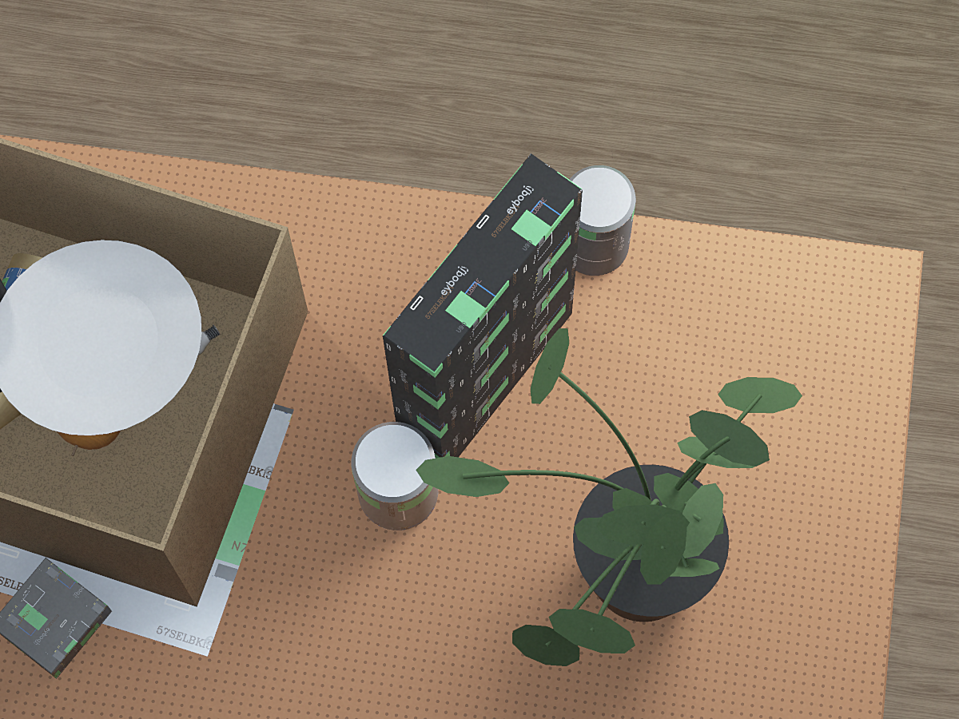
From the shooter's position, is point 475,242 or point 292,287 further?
point 292,287

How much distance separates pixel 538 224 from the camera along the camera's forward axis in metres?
1.890

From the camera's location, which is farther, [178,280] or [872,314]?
[872,314]

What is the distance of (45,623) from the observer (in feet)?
6.827

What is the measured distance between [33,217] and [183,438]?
0.256 meters

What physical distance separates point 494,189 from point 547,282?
1140mm

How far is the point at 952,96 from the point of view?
3.174 m

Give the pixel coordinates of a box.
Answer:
(51, 617)

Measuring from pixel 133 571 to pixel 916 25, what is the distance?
1613 mm

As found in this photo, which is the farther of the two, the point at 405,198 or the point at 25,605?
the point at 405,198

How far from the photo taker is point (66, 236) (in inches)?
87.10

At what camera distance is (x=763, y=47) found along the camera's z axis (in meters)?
3.199

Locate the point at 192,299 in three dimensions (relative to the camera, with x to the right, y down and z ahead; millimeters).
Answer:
(-252, -53, 2031)

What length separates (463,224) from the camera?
222.5 cm

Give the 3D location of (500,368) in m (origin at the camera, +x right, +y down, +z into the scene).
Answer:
(0.019, 0.008, 2.066)

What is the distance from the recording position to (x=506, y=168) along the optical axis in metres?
3.147

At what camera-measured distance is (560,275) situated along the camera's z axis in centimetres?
203.8

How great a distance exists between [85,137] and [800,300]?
1308 mm
